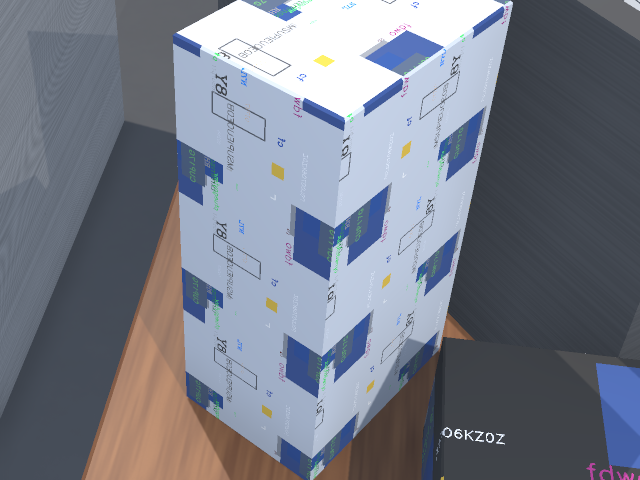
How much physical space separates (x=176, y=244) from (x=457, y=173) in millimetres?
170

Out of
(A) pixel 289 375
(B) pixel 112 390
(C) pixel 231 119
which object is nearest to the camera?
(C) pixel 231 119

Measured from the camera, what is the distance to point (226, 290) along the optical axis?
1.153 ft

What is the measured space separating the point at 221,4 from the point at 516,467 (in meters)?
0.32

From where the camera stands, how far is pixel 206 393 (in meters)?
0.40

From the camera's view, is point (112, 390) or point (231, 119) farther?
point (112, 390)

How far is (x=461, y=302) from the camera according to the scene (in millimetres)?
444

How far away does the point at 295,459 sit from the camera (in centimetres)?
38.1

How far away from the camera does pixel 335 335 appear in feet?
1.10

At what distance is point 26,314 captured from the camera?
1389mm

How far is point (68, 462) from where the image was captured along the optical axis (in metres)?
1.28

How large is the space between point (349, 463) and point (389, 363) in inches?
1.64

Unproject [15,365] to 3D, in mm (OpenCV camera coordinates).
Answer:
(-410, 169, 1367)

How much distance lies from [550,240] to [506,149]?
0.125 feet

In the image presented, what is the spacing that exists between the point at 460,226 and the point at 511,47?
7.0 cm

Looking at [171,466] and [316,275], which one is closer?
[316,275]

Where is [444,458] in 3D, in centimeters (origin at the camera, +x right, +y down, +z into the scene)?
(4.0, 7.1, 32.8)

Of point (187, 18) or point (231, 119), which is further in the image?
point (187, 18)

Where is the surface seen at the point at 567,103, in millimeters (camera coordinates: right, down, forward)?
(85, -47, 346)

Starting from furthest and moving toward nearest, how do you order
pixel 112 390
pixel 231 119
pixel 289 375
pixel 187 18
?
pixel 187 18 > pixel 112 390 > pixel 289 375 > pixel 231 119

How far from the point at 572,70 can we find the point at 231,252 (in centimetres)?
12.9

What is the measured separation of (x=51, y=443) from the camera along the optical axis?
1305mm

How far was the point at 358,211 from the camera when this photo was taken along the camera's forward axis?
305 mm
